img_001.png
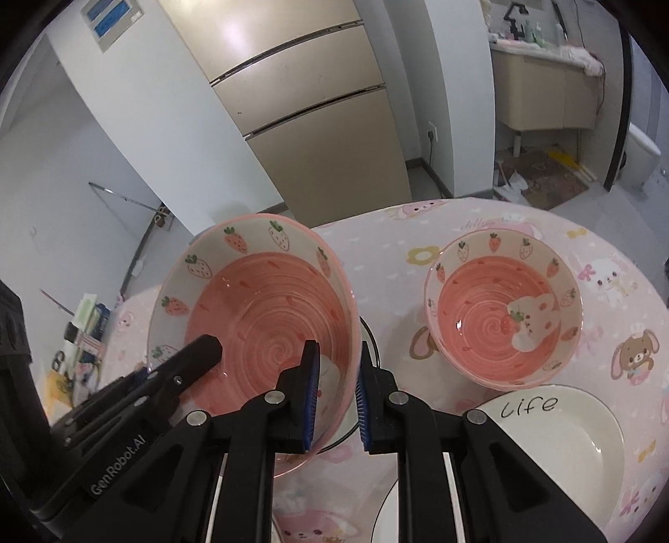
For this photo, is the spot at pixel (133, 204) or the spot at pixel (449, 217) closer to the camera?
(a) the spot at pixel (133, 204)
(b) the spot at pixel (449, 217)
(b) the spot at pixel (449, 217)
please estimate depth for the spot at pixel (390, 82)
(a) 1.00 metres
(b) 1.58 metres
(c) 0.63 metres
(a) 1.00 metres
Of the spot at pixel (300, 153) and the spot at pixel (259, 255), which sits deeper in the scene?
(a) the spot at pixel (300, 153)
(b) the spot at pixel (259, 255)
(a) the spot at pixel (300, 153)
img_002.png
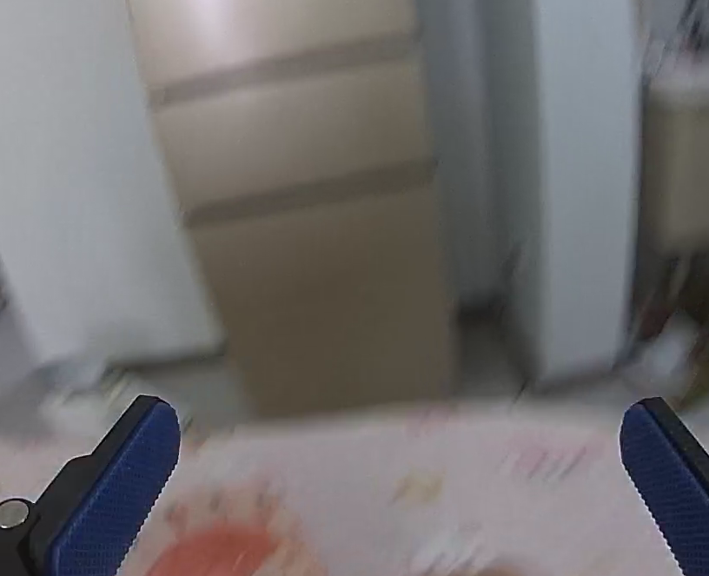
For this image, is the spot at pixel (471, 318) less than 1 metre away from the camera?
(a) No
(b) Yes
(a) No
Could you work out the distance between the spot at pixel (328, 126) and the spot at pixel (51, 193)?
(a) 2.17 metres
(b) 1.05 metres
(b) 1.05 metres
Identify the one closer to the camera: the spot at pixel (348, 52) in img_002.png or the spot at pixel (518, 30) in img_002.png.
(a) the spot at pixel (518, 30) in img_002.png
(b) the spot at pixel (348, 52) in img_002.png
(b) the spot at pixel (348, 52) in img_002.png
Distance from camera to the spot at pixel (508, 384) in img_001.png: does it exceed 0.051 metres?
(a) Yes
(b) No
(a) Yes
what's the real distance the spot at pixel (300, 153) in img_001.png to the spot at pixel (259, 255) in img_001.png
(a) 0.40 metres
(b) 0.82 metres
(b) 0.82 metres
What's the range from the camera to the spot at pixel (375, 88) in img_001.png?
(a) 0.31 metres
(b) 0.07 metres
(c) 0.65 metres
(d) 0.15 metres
(c) 0.65 metres
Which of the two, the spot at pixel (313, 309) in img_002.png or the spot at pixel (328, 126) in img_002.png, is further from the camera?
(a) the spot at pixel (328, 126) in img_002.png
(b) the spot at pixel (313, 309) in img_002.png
(b) the spot at pixel (313, 309) in img_002.png
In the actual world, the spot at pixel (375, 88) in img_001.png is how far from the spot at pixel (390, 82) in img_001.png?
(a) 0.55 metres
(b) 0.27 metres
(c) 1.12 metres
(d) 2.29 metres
(a) 0.55 metres
